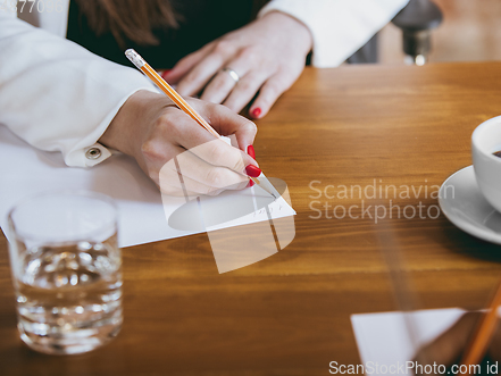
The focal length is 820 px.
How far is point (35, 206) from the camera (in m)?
0.556
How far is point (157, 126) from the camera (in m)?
0.713
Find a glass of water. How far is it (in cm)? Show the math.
Pixel: (66, 270)
Edges: (61, 191), (71, 353)
Size in pixels = sqrt((71 - 61)^2 + (353 - 191)^2) = 162 px
Physical size ≈ 10.8 cm
Depth = focal length * physical size / size in pixels = 820 * 10.8 / 162 = 54.7 cm
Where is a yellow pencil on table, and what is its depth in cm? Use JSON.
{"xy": [499, 299], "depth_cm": 46.8}
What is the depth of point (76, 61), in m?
0.817
